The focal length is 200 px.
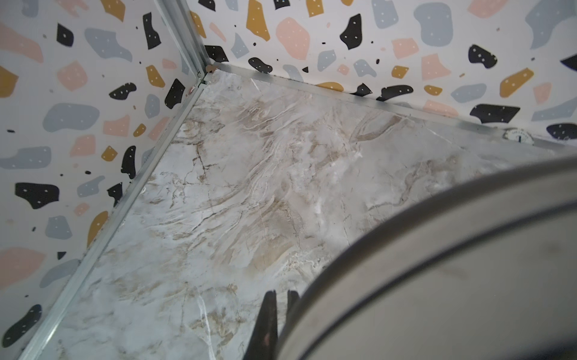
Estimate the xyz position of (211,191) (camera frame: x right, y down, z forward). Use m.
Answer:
(-0.109, 0.003, 0.301)

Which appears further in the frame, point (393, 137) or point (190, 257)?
point (393, 137)

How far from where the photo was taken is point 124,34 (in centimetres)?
29.5

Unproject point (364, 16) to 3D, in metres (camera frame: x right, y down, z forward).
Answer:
(0.106, -0.216, 0.271)

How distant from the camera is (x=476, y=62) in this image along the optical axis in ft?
0.892

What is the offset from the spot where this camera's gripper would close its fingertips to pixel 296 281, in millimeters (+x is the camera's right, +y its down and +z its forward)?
(15, 55, 156)

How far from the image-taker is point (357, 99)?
1.186ft

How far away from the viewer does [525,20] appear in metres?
0.225

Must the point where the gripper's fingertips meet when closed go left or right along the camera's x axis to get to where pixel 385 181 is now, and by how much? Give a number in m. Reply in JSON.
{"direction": "right", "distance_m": 0.145}

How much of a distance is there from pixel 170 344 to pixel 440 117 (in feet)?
1.618

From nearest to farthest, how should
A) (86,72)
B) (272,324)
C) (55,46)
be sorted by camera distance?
1. (272,324)
2. (55,46)
3. (86,72)

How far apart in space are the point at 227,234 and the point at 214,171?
0.316 feet

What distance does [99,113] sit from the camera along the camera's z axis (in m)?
0.294

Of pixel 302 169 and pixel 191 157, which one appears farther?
pixel 191 157

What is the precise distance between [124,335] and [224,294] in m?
0.125

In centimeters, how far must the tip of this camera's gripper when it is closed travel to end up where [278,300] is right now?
16.8

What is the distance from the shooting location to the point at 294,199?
289 mm

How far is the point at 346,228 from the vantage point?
269 millimetres

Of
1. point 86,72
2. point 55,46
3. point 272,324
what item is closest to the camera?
point 272,324

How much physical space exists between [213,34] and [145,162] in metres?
0.256

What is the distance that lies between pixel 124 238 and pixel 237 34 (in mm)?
355

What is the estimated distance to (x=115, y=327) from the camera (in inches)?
9.63

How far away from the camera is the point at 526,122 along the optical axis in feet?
1.024

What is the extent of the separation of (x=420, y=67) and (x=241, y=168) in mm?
302

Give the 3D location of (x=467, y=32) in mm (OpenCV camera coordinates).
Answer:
(224, -181, 249)

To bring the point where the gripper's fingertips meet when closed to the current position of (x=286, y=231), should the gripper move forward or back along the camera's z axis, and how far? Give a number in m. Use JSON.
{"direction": "forward", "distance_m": 0.179}

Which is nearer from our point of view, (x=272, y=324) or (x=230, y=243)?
(x=272, y=324)
